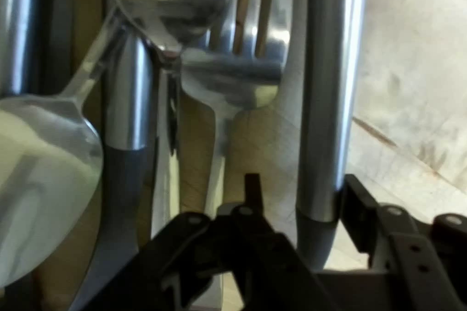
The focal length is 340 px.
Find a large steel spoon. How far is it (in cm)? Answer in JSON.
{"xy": [19, 186], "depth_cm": 11.1}
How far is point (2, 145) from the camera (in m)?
0.108
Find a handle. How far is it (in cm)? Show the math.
Location: (326, 113)
Endpoints: (301, 130), (349, 132)
Size in the image = sqrt((349 - 301)^2 + (132 - 130)^2) = 48 px
Real size: about 2.0 cm
Depth = focal length * real size / size in the image = 340 * 2.0 / 48 = 14.2 cm
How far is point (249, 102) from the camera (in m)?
0.144
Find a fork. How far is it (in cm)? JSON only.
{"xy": [235, 80], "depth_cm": 13.6}
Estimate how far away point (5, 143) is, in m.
0.108
